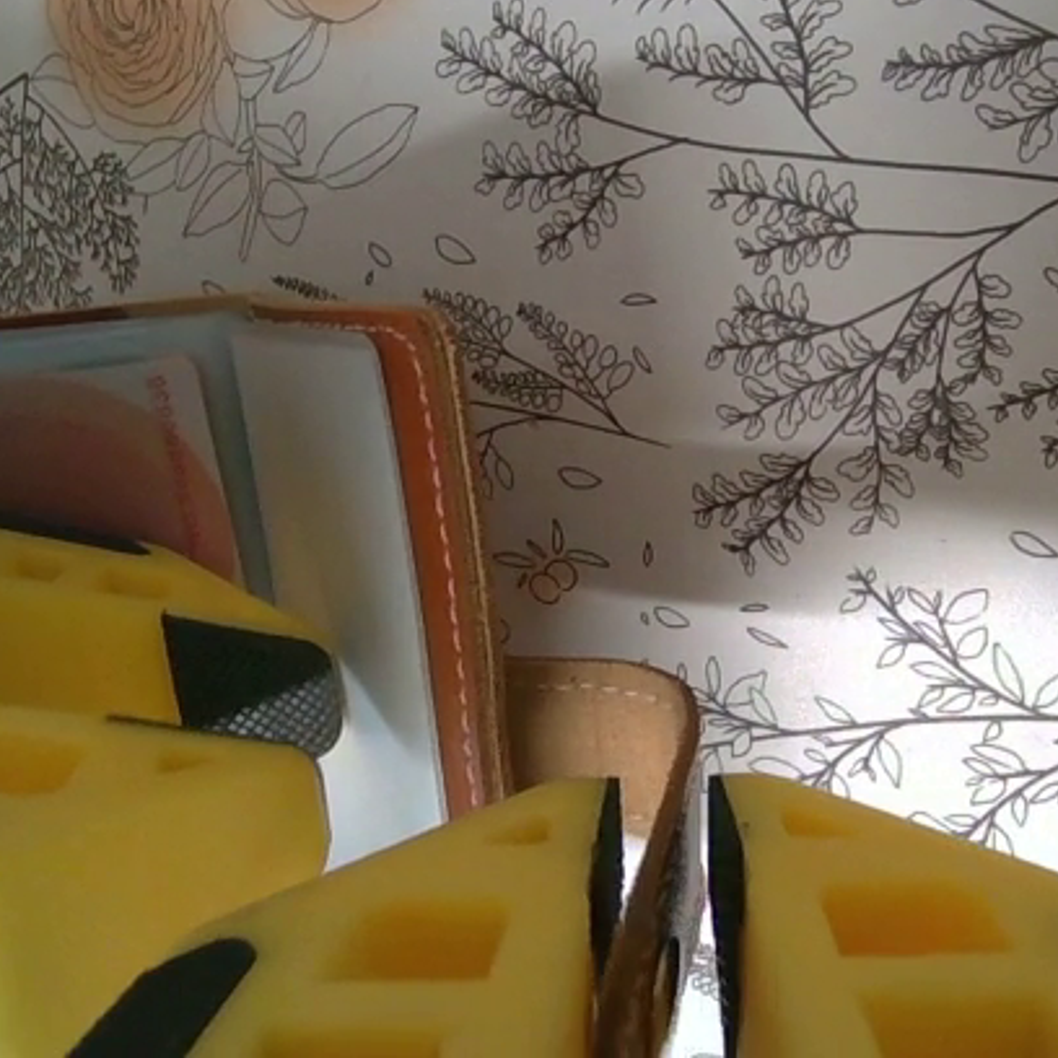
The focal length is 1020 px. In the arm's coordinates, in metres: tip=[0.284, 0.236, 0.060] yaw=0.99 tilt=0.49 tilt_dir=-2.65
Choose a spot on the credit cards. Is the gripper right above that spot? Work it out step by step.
Credit cards: at (63, 465)
Spot straight below the gripper: (813, 632)
Error right in the image ≈ -0.106 m
Error up in the image ≈ 0.020 m
Image right, in the arm's axes = (cos(yaw), sin(yaw)) = (cos(0.99), sin(0.99)) = (0.549, 0.836)
Image up, in the arm's axes = (-sin(yaw), cos(yaw)) = (-0.836, 0.549)
Move = error right * image right + error up * image up = -0.106 * (0.549, 0.836) + 0.020 * (-0.836, 0.549) = (-0.075, -0.078) m
New position = tip + move = (0.284, 0.236) + (-0.075, -0.078) = (0.209, 0.158) m
Distance to move = sqrt((-0.075)^2 + (-0.078)^2) = 0.108 m
Lined up (within 0.02 m)? 0.108 >= 0.02, so no
